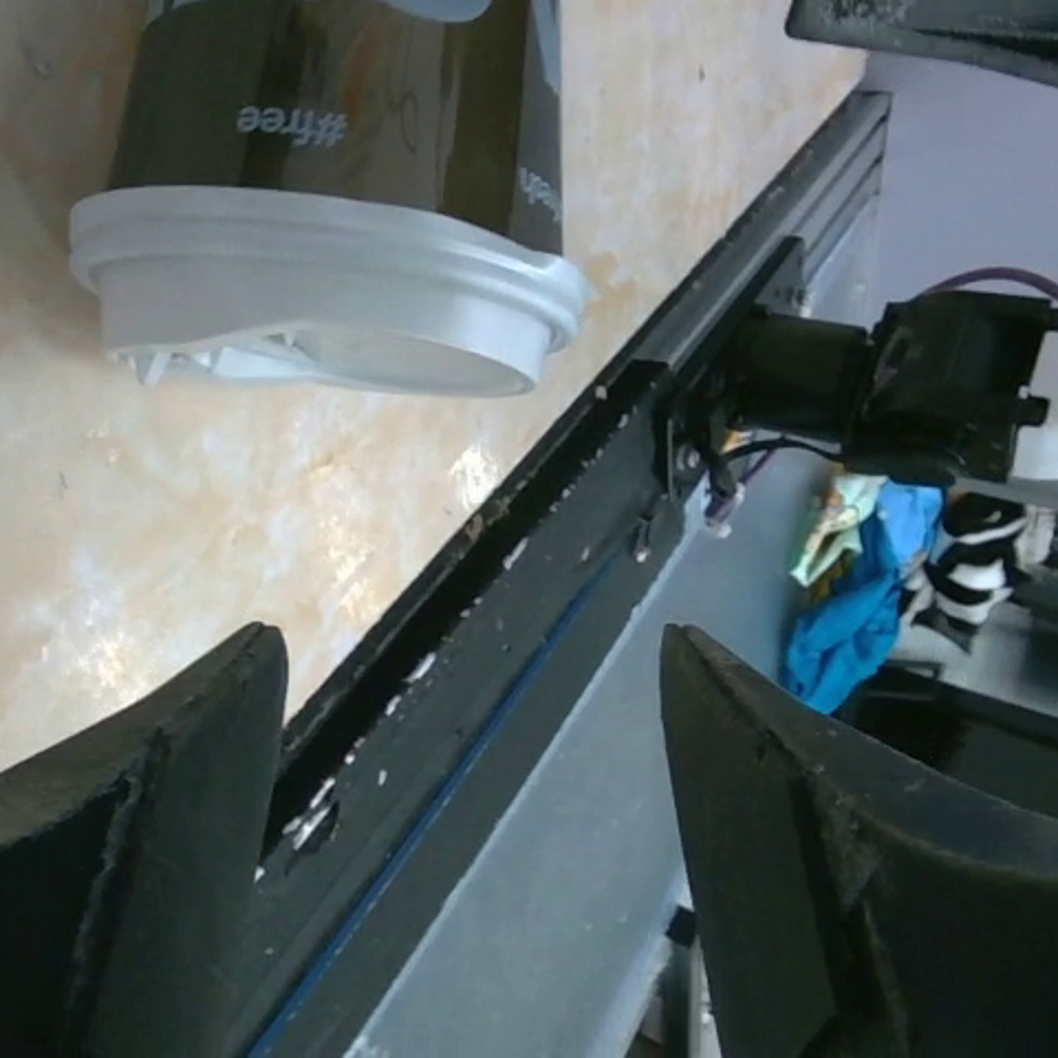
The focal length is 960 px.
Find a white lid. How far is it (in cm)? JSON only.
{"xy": [263, 285], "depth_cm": 13.4}
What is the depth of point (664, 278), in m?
0.424
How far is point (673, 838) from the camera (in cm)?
69.9
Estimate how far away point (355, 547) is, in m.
0.280
